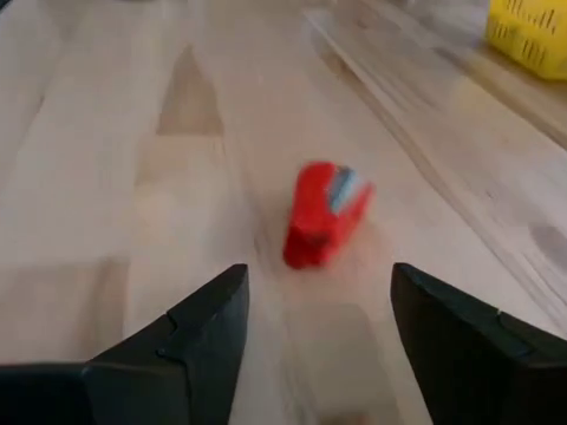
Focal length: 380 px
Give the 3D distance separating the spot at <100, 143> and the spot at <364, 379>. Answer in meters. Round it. 0.13 meters.
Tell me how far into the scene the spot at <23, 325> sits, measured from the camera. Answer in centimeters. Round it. 9 centimeters.
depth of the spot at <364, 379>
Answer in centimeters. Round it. 9 centimeters.
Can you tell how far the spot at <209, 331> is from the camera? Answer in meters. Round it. 0.07 meters.
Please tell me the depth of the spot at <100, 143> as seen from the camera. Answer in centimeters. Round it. 15 centimeters.
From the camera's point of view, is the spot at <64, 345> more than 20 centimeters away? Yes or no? No.
